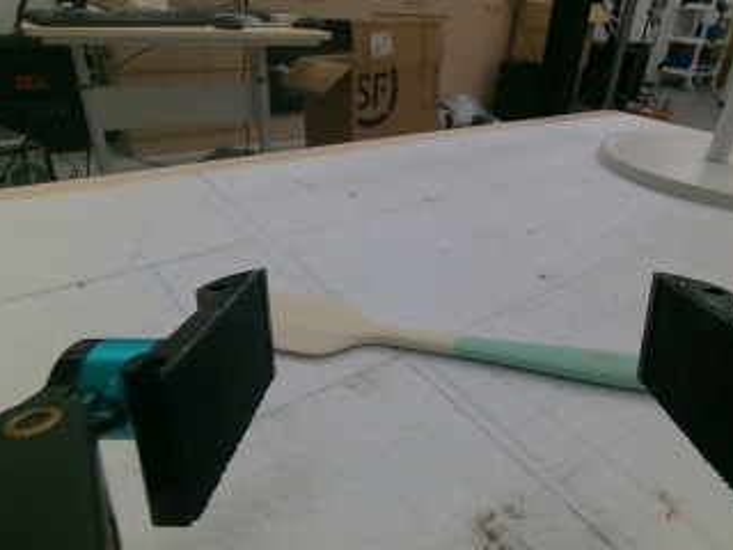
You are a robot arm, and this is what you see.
Q1. Locate a spatula and estimate the distance from the camera (centimetres). Format: JSON
A1. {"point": [427, 342], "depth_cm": 21}

